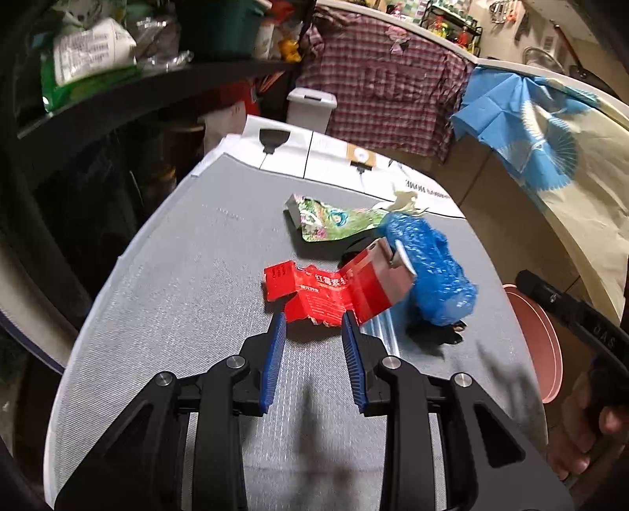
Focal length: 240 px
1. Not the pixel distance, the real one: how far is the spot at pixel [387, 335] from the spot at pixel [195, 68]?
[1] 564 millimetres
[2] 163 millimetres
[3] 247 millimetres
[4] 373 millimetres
[4]
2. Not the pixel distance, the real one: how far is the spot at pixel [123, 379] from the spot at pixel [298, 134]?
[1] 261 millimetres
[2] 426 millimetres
[2]
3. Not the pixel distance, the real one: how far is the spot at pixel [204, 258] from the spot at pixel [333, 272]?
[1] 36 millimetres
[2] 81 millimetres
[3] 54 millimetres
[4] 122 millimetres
[4]
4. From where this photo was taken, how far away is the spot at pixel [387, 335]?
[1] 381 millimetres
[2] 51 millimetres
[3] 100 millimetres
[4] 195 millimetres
[4]
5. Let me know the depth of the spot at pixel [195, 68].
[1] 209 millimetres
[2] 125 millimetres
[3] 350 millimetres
[1]
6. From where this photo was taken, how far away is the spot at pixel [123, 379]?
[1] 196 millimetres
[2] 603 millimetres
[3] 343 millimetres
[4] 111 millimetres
[4]
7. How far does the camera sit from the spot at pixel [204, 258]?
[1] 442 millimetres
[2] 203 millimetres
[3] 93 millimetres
[2]
